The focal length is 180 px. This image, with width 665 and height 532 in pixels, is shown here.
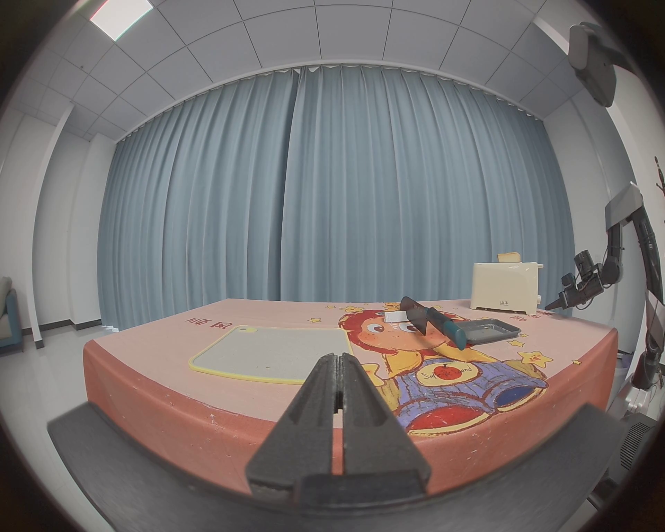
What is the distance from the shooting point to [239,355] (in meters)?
0.252

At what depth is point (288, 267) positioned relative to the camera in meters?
1.166

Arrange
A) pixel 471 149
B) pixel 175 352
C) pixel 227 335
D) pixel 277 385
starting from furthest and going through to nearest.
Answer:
pixel 471 149 > pixel 227 335 > pixel 175 352 > pixel 277 385

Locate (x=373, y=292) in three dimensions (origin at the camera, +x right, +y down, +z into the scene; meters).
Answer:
(0.272, 0.172, 1.157)

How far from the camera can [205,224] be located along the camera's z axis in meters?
1.212

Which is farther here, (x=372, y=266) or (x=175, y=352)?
(x=372, y=266)

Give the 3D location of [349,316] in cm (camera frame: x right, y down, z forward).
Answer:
(5.2, 14.2, 49.5)

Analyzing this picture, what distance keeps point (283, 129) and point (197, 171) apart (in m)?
0.820

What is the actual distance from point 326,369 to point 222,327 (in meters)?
0.400

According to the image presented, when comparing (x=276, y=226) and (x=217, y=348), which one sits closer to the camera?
(x=217, y=348)

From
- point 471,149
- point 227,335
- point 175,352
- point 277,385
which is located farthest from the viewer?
point 471,149

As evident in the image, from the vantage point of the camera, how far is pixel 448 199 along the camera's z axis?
3.729ft

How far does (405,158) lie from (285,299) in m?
1.320

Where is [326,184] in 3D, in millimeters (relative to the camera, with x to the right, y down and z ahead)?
(-36, -570, 1189)

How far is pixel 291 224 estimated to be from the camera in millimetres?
1172

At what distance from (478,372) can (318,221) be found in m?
1.131

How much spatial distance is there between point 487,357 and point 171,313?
6.657 ft

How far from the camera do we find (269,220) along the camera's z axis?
116.5cm

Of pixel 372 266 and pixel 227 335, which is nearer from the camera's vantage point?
pixel 227 335

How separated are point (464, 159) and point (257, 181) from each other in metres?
1.642

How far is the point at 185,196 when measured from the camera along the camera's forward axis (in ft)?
4.051

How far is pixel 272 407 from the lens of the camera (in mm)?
153

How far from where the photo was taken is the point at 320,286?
3.919 feet
